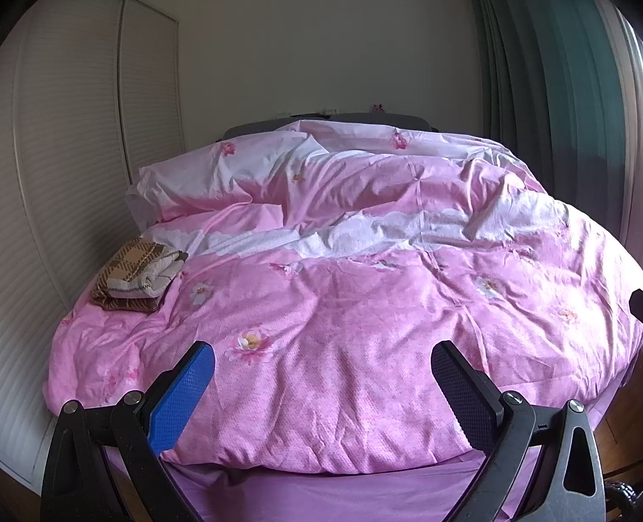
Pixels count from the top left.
* **point (119,367) depth estimate:** 35 cm
* **the bed at (368,341) depth estimate:** 36 cm
* **point (203,244) depth estimate:** 66 cm
* **point (271,78) depth estimate:** 197 cm
* **point (192,208) depth estimate:** 78 cm
* **point (374,277) depth estimate:** 50 cm
* **point (306,221) depth estimate:** 75 cm
* **point (389,75) camera distance:** 196 cm
